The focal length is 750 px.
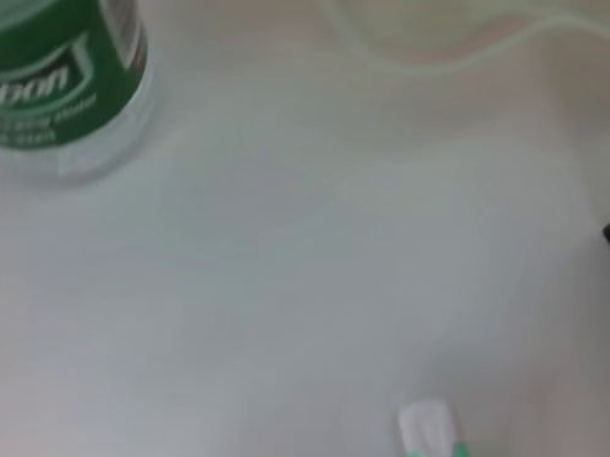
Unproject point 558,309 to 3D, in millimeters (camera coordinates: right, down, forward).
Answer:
(72, 23, 214)

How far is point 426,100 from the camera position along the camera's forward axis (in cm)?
23.3

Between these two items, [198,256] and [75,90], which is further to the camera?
[198,256]

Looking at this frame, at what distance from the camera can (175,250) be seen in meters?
0.21

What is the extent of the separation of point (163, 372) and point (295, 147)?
3.01 inches

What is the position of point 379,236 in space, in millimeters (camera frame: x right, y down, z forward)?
(22, 2, 218)

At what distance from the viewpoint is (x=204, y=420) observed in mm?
200

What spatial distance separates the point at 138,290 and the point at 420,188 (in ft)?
0.29

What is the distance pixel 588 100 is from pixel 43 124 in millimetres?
162

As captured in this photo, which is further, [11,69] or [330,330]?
[330,330]

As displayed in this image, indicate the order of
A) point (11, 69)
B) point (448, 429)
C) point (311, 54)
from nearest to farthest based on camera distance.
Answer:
point (11, 69)
point (448, 429)
point (311, 54)

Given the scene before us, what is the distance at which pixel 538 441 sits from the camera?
0.20 metres

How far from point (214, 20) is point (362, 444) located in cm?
13.7

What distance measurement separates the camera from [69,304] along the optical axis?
20.8 centimetres

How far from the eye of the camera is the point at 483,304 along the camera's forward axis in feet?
0.70

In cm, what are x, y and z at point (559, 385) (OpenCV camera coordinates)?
(7.0, 4.3, 20.7)

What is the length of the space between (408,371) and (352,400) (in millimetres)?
18

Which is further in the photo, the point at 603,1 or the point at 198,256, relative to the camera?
the point at 603,1

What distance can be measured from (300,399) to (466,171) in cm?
8.4

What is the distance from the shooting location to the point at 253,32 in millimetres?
238

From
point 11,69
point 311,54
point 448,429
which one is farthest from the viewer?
point 311,54

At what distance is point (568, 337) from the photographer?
0.21 m

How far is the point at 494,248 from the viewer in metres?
0.22
